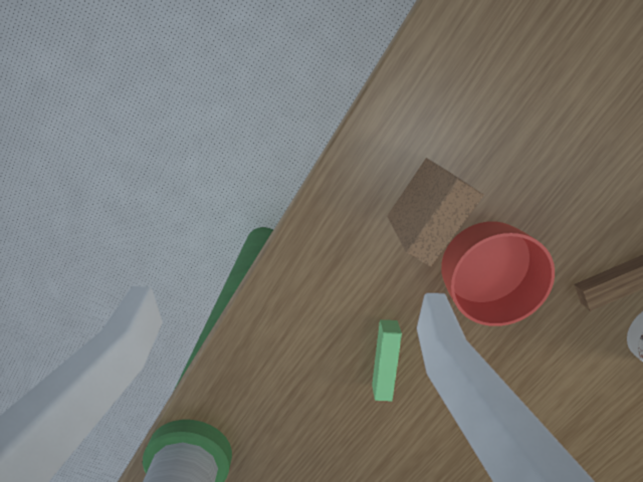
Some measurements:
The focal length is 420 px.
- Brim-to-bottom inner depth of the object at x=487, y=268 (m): 0.03 metres
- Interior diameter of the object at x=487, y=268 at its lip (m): 0.08 metres
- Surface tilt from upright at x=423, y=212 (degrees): 0 deg
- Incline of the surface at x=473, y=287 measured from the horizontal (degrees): 0 deg
